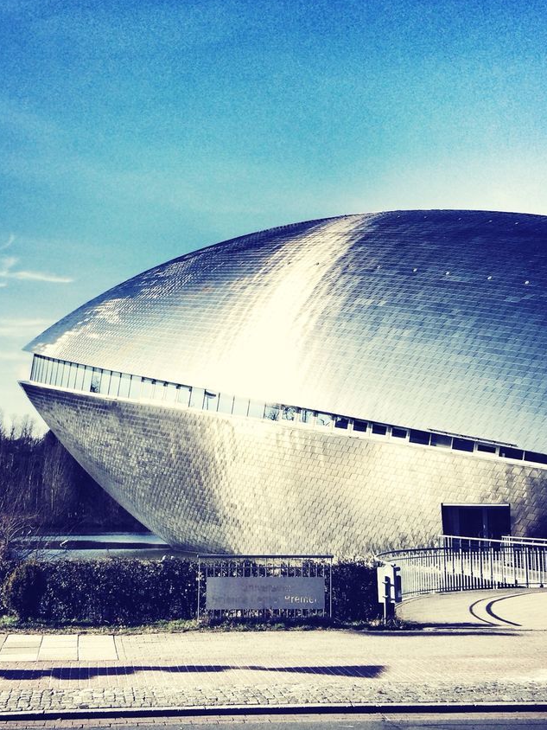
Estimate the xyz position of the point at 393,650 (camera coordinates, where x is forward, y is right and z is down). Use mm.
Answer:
(14943, 2149, 5118)

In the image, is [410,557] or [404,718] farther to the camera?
[410,557]

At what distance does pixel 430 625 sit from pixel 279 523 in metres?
14.7

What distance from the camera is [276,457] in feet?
102

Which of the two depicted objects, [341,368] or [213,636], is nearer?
[213,636]

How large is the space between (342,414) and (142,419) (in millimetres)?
9479

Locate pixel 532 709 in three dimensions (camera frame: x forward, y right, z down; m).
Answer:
(11.30, 3.50, 4.65)

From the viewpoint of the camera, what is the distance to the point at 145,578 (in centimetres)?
1746

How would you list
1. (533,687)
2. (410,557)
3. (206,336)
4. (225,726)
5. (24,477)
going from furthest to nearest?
(24,477) → (206,336) → (410,557) → (533,687) → (225,726)

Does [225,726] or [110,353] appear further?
[110,353]

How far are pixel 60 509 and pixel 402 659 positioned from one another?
55048 mm

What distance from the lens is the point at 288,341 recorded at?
3235 centimetres

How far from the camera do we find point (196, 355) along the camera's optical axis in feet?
111

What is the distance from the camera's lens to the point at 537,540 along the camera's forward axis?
26.7 metres

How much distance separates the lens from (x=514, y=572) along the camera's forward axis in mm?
26905

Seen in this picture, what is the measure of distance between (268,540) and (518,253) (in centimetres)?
1513

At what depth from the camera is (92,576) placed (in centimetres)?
1731

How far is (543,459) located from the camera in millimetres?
26118

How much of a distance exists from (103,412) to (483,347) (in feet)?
55.2

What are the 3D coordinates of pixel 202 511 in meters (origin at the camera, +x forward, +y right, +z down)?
(34.47, -2.96, 6.10)

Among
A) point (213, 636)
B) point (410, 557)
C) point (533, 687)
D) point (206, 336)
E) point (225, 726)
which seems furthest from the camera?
point (206, 336)

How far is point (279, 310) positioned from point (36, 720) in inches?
969

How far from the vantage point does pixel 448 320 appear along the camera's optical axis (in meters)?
30.4
